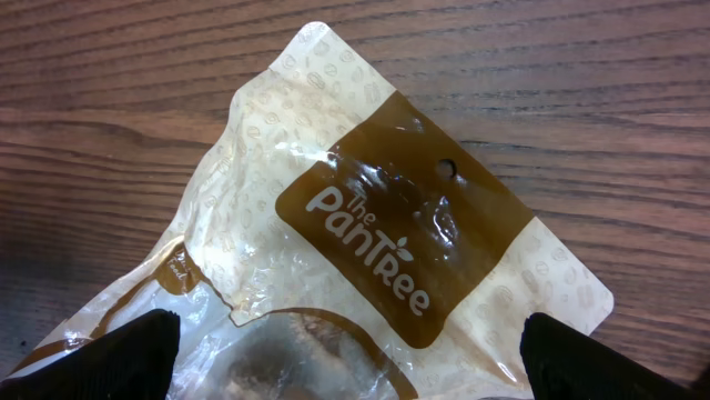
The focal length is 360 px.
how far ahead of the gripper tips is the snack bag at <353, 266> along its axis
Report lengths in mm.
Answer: Still 43 millimetres.
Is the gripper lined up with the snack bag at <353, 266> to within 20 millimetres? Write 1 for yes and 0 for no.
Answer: 1
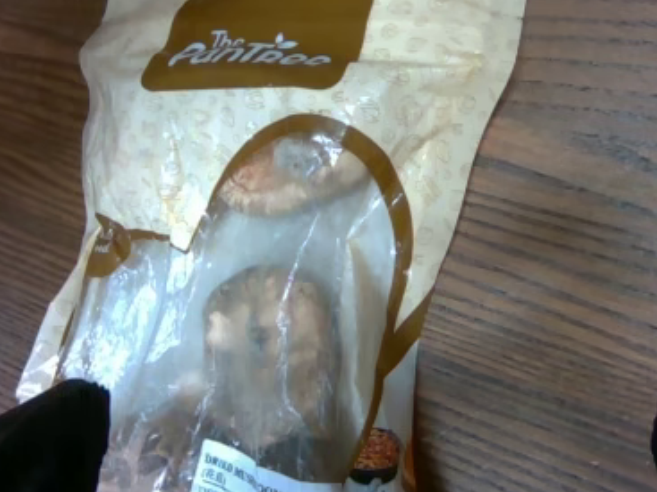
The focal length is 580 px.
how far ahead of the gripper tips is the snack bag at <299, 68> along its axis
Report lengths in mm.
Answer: Still 102 millimetres.
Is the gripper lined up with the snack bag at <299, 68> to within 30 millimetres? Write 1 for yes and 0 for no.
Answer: 0
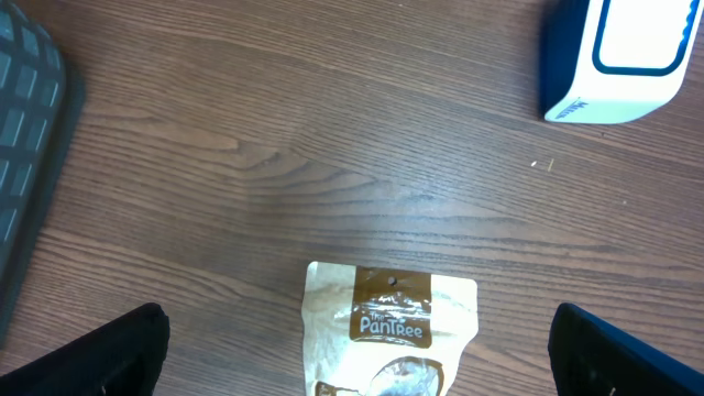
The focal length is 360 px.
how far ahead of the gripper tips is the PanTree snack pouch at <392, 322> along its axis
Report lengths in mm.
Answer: Still 160 millimetres.
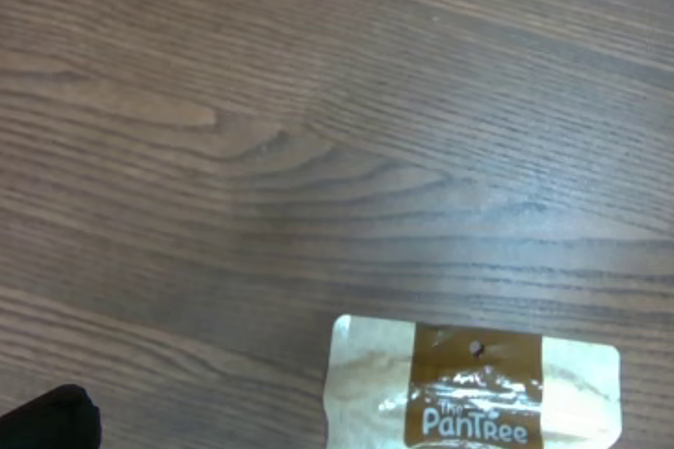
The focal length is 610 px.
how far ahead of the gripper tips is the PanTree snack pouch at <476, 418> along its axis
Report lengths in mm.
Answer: Still 161 millimetres.
